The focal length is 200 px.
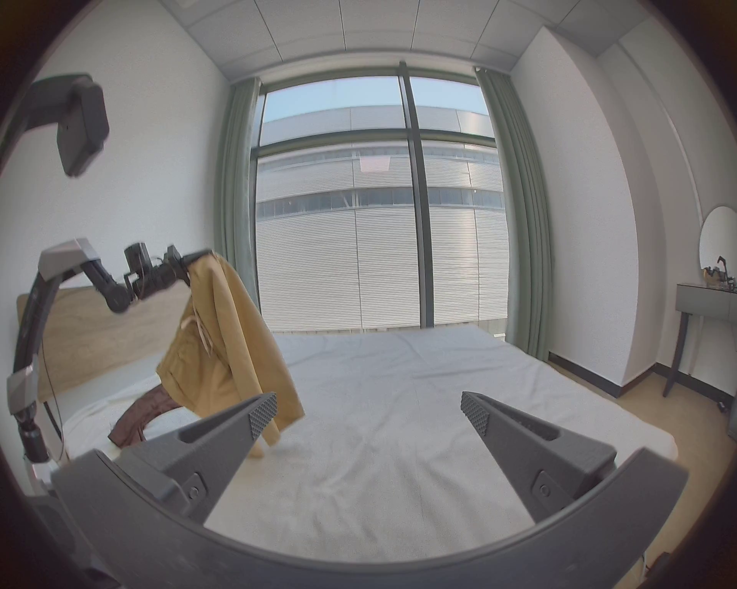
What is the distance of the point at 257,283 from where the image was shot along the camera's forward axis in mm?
1591

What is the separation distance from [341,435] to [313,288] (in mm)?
1258

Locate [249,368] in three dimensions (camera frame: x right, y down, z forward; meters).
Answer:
(-0.261, 0.163, 0.384)

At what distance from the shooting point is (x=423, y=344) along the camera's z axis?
3.635ft

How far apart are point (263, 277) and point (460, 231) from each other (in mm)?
1679

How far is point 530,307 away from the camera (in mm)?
1318

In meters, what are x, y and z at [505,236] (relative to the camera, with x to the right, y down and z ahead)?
(1.157, -0.487, 1.425)

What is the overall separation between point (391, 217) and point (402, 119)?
1019 mm

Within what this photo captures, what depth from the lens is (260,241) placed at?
1577mm

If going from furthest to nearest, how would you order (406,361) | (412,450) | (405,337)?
(405,337) → (406,361) → (412,450)

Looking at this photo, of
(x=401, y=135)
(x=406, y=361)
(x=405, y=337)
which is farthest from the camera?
(x=401, y=135)

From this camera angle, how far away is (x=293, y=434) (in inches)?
18.40

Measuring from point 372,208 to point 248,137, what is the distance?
4.278 feet

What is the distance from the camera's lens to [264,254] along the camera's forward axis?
62.28 inches

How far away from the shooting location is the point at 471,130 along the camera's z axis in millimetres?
1391

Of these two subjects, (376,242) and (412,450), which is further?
(376,242)

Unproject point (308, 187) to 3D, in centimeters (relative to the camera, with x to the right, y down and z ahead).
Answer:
(-51.3, -91.7, 153.8)

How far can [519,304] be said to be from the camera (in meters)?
1.330

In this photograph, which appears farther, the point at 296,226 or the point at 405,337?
the point at 296,226

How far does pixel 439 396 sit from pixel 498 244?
1.401 metres

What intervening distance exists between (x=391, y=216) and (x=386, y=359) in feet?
3.712

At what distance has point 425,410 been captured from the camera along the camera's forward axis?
0.546m

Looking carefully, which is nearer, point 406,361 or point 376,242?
point 406,361
